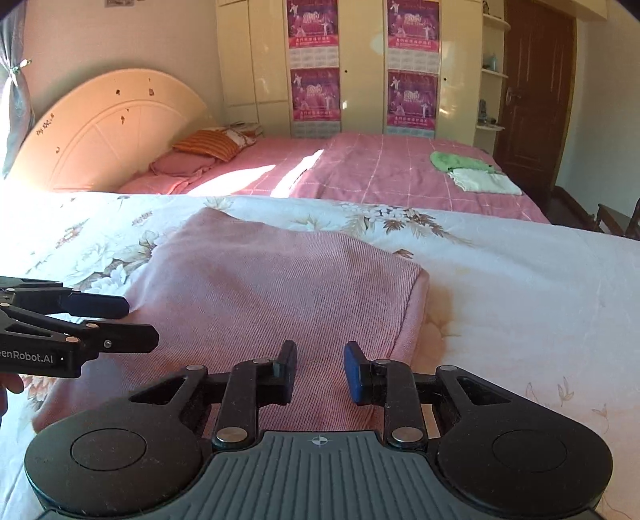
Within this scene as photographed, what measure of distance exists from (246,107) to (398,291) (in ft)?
8.26

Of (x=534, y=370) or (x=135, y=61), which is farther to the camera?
(x=135, y=61)

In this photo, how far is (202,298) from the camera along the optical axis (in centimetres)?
22.1

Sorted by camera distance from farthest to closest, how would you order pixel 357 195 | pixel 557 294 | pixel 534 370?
1. pixel 357 195
2. pixel 557 294
3. pixel 534 370

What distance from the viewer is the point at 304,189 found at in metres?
0.99

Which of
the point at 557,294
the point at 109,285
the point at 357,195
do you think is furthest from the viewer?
the point at 357,195

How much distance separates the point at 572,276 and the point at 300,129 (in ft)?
7.81

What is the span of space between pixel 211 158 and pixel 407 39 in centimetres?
164.2

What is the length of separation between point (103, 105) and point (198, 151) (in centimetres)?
65.0

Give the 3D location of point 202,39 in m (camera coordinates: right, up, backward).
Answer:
(-0.900, 1.812, -1.600)

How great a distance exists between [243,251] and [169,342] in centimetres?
10.3

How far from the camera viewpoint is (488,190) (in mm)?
985

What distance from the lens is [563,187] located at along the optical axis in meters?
2.30

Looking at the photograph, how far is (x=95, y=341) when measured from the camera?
0.391 ft

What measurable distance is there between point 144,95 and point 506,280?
1.86 m

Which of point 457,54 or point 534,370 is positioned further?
point 457,54

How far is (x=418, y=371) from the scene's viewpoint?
7.68 inches

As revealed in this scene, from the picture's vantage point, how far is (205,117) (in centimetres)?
189.6

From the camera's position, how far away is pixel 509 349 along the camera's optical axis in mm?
197

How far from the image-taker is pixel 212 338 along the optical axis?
19.9 centimetres

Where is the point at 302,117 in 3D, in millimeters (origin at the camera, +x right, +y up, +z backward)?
(-148, 1297, -2172)

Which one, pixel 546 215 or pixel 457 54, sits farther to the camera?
pixel 546 215

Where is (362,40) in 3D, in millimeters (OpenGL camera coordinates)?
(310, 1744, -1676)
